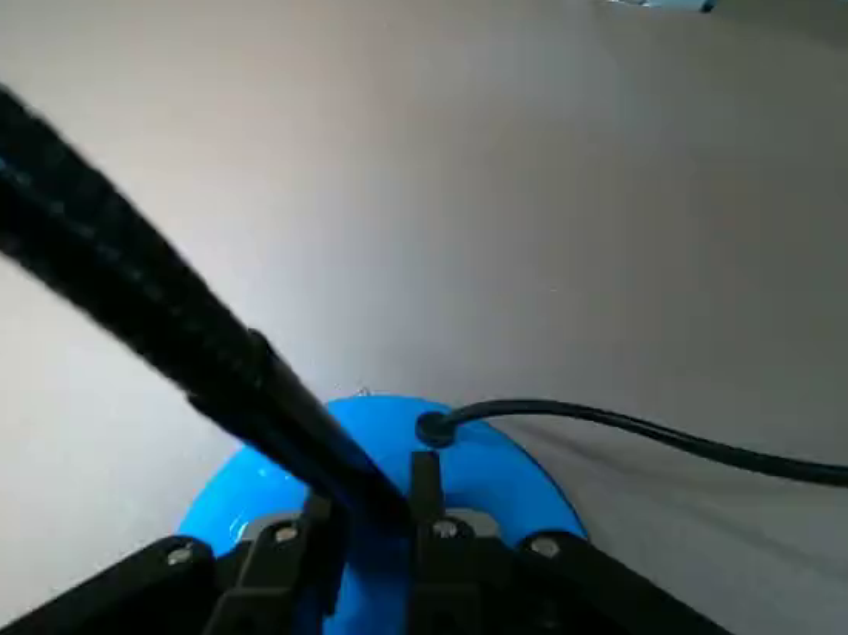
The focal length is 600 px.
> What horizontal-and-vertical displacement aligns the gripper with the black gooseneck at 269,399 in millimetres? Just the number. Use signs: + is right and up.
-9, +49
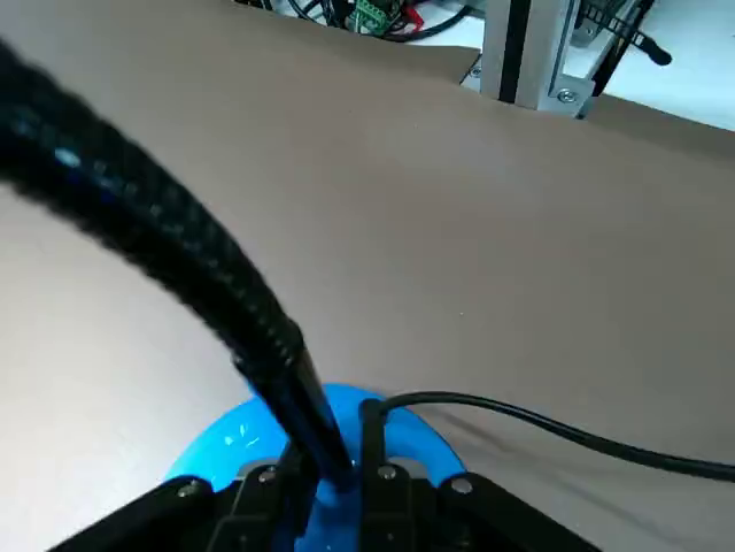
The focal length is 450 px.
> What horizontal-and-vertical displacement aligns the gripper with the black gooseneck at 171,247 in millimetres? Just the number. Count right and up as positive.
-14, +70
